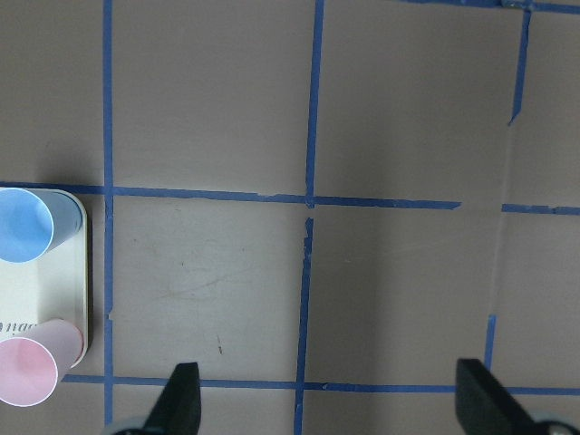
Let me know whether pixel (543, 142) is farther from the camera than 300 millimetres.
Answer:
Yep
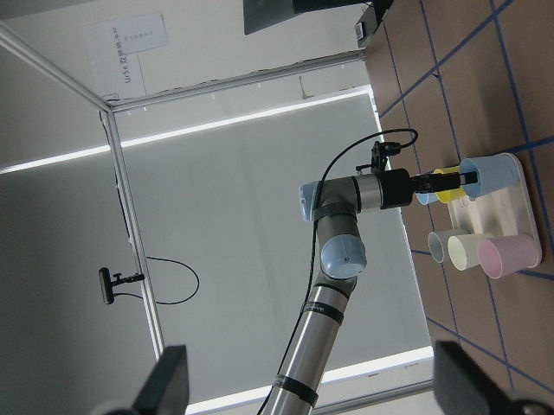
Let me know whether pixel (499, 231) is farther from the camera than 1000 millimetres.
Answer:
Nope
